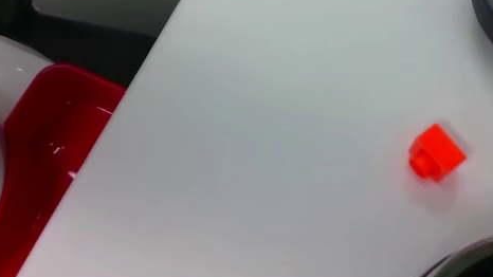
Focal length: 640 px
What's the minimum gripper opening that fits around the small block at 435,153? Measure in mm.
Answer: roughly 18 millimeters
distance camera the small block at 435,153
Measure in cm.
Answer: roughly 21.3 centimeters
